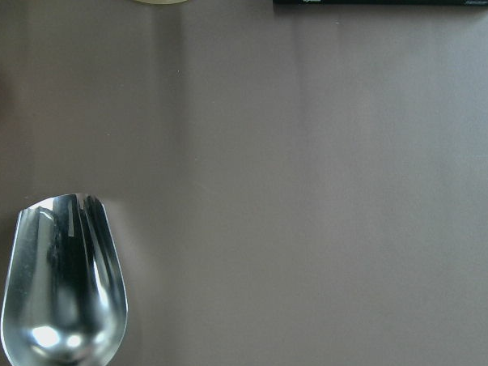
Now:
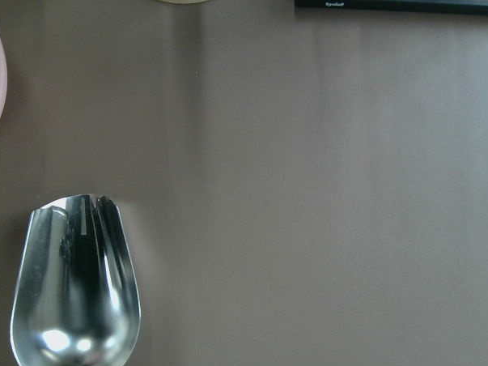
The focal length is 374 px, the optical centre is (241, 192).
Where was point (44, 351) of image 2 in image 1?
[34, 348]
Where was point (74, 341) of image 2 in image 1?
[64, 337]
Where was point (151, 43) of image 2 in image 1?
[133, 43]
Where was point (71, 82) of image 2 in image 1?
[56, 85]
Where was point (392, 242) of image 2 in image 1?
[377, 232]
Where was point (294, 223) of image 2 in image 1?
[278, 216]
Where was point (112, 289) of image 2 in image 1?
[100, 286]
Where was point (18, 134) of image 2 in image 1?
[5, 136]
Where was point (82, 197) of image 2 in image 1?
[69, 197]
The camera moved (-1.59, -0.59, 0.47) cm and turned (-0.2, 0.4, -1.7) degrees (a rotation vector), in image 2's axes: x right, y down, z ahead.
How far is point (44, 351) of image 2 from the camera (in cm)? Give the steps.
In image 1: (34, 348)
Lens distortion: small
Corrected for the turn = (34, 348) rotated by (0.2, -0.4, 1.7) degrees = (26, 341)
Parallax in x = 26 - 44 = -18 px
Pixels from centre = 26 - 241 = -215 px
Depth = (focal length * move right - pixels from centre * move ahead) / parallax = (374 * (-1.59) - (-215) * 0.47) / (-18) = (-594.66 - (-101.05)) / (-18) = -493.61 / (-18) = 27.4 cm
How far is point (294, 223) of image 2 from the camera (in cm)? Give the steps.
In image 1: (278, 216)
Lens distortion: small
Corrected for the turn = (278, 216) rotated by (0.2, -0.4, 1.7) degrees = (275, 216)
Parallax in x = 275 - 294 = -19 px
Pixels from centre = 275 - 241 = 34 px
Depth = (focal length * move right - pixels from centre * move ahead) / parallax = (374 * (-1.59) - 34 * 0.47) / (-19) = (-594.66 - 15.98) / (-19) = -610.64 / (-19) = 32.1 cm
